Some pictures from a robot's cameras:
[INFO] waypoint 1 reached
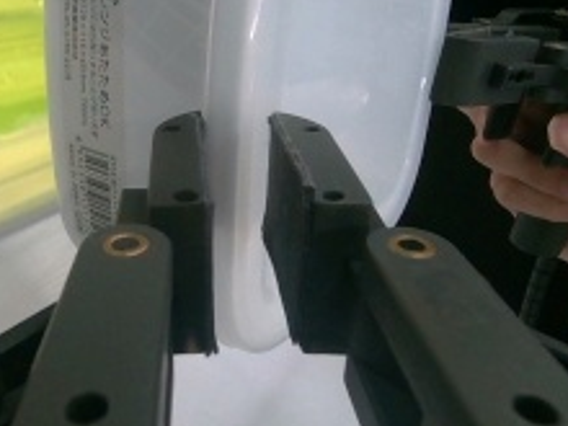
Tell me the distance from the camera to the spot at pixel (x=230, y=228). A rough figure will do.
The spot at pixel (x=230, y=228) sits about 107 mm away.

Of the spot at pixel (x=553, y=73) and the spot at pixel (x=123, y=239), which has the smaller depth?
I'd say the spot at pixel (x=123, y=239).

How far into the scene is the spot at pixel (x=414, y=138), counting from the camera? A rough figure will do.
Its depth is about 203 mm.

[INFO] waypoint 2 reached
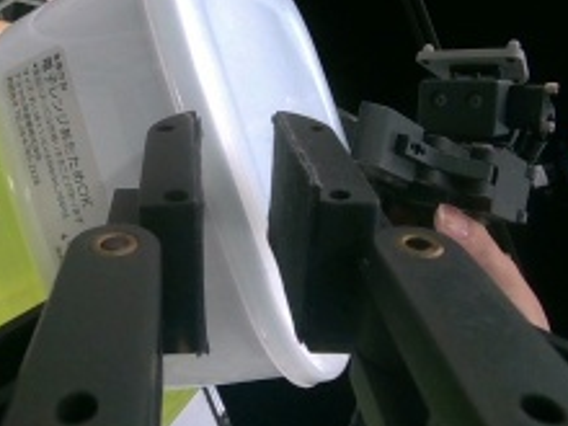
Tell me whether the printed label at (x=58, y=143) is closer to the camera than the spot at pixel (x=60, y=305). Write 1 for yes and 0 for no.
0

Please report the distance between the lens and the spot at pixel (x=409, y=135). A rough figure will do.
234 mm from the camera.

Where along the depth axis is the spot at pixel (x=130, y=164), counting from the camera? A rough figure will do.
Its depth is about 108 mm.

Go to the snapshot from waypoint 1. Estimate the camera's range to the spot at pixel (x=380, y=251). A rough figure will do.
Estimated at 76 mm.

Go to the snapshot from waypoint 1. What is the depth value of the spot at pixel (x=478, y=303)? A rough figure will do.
Its depth is about 67 mm.

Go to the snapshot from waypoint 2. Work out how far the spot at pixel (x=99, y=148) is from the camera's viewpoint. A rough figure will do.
I'd say 111 mm.

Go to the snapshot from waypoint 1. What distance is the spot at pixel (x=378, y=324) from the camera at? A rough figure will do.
78 mm from the camera.

